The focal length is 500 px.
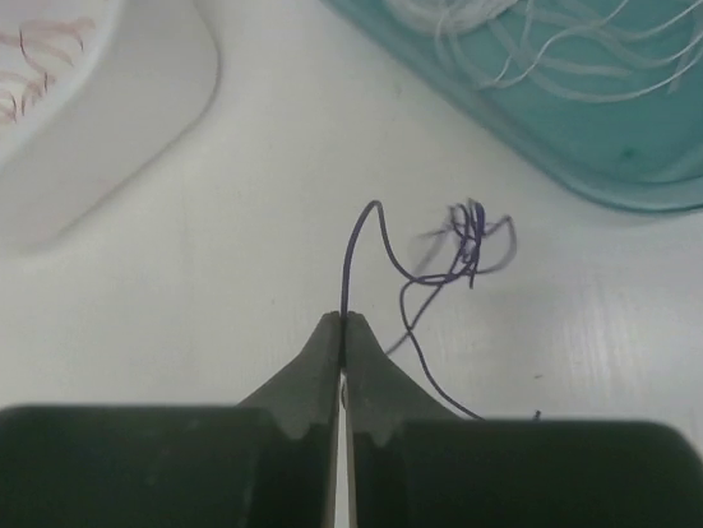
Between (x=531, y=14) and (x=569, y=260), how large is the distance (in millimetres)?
184

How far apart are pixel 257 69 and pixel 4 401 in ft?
1.425

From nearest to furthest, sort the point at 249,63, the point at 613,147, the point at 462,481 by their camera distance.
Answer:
the point at 462,481 < the point at 613,147 < the point at 249,63

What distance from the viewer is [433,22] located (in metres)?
0.391

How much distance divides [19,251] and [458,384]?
1.584ft

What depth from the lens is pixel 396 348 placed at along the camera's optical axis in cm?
37.9

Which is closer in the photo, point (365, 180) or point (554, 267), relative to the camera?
point (554, 267)

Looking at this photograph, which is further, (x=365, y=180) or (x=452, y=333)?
(x=365, y=180)

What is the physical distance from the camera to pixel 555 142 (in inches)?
13.92

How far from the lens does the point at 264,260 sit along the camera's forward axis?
1.397 ft

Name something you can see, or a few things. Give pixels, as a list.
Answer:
- separate short purple cable [445, 264]

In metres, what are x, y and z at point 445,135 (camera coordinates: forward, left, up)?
(0.383, -0.072, 0.098)

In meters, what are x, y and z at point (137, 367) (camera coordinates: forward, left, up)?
(0.461, 0.201, -0.098)

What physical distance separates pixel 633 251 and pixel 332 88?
10.36 inches

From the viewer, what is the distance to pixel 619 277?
0.332 metres

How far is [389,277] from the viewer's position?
0.386 m

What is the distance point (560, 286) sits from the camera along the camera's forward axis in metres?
0.344

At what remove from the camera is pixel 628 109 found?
33.8 centimetres
